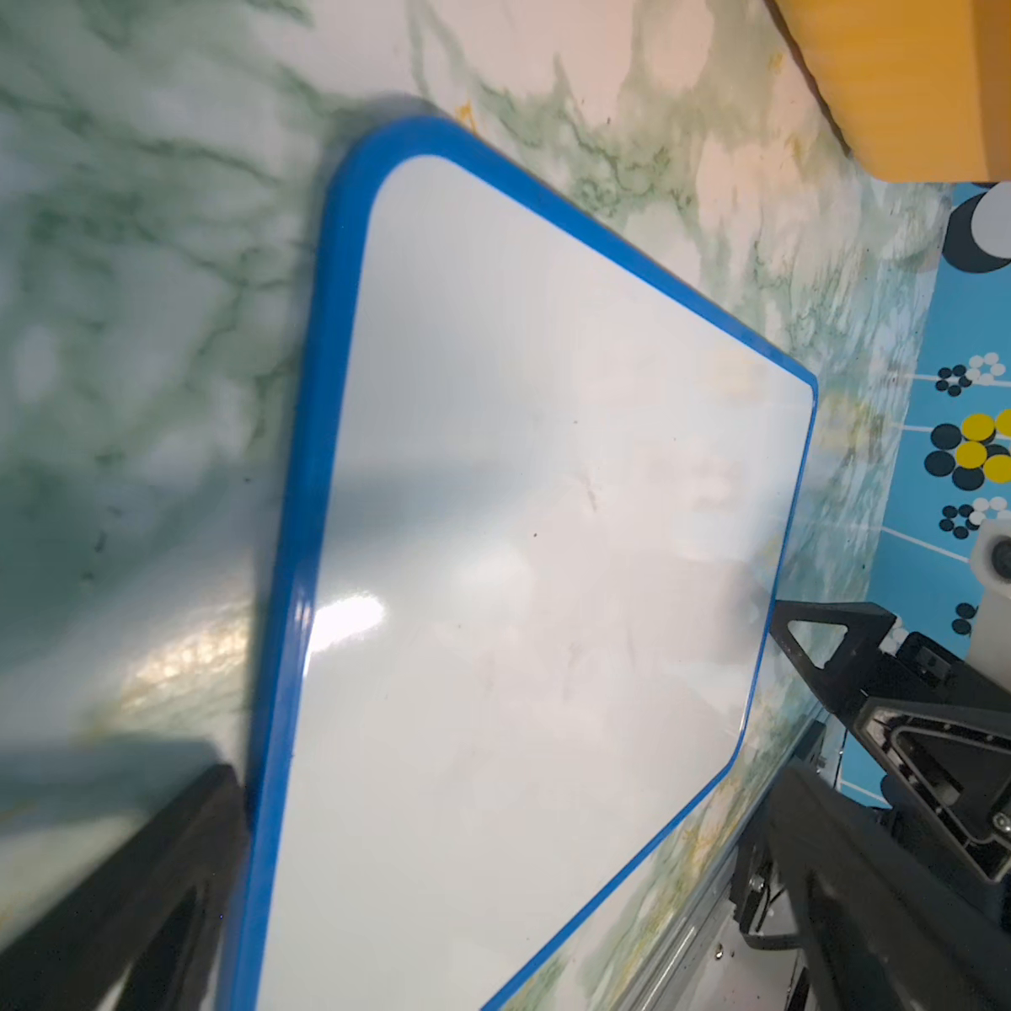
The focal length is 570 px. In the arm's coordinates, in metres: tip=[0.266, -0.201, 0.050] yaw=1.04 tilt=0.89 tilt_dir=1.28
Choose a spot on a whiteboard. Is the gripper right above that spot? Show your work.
Whiteboard: pixel (553, 436)
Going straight down, the gripper lands at: (365, 707)
Error right in the image ≈ 0.062 m
Error up in the image ≈ 0.043 m
Image right, in the arm's axes = (cos(yaw), sin(yaw)) = (cos(1.04), sin(1.04)) = (0.506, 0.862)
Image up, in the arm's axes = (-sin(yaw), cos(yaw)) = (-0.862, 0.506)
Move = error right · image right + error up · image up = 0.062 · (0.506, 0.862) + 0.043 · (-0.862, 0.506) = (-0.006, 0.075) m
Goal = tip + move = (0.266, -0.201) + (-0.006, 0.075) = (0.260, -0.126) m
Length of the move = √((-0.006)² + 0.075²) = 0.075 m
Lined up (within 0.02 m)? 0.075 ≥ 0.02, so no
